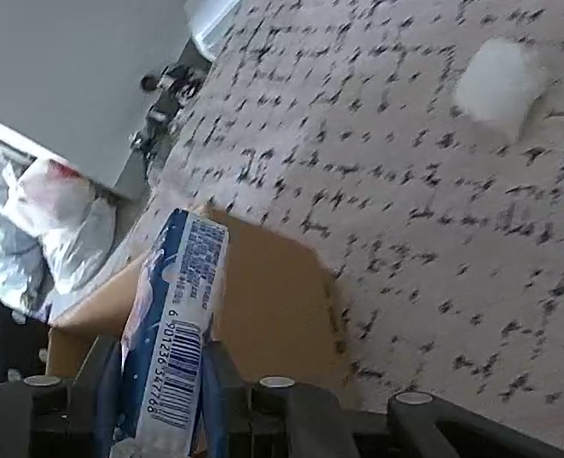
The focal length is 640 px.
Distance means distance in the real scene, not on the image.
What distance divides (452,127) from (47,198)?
1213 mm

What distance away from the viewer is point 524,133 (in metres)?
0.302

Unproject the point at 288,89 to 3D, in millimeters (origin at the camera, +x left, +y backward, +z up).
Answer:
(-6, -456, 101)

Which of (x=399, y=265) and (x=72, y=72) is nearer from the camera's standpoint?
(x=399, y=265)

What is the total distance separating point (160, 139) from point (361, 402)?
1086 mm

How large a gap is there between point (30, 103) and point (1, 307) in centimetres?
45.3

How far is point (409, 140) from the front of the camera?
1.170ft

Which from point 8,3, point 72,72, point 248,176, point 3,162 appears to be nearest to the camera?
point 248,176

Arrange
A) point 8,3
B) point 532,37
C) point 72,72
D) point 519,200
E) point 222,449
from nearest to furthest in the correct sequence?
point 222,449, point 519,200, point 532,37, point 8,3, point 72,72

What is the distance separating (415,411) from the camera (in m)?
0.091

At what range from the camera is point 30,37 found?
126.3cm

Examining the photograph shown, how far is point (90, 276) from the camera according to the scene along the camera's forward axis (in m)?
1.477

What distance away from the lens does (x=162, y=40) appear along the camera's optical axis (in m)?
1.457

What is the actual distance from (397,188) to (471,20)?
4.41 inches

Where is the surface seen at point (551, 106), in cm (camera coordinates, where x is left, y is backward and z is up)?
(-13.6, -29.5, 5.8)

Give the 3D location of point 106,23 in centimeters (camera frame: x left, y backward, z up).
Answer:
(39.0, -136.1, 47.0)

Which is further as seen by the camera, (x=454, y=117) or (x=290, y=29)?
(x=290, y=29)

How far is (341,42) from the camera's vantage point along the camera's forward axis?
1.428 ft

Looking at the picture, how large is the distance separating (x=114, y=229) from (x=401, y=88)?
1200 mm

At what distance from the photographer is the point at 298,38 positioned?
1.545 feet

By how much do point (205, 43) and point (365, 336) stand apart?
3.638 ft

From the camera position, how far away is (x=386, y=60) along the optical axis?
0.398 m

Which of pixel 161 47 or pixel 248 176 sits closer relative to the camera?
pixel 248 176
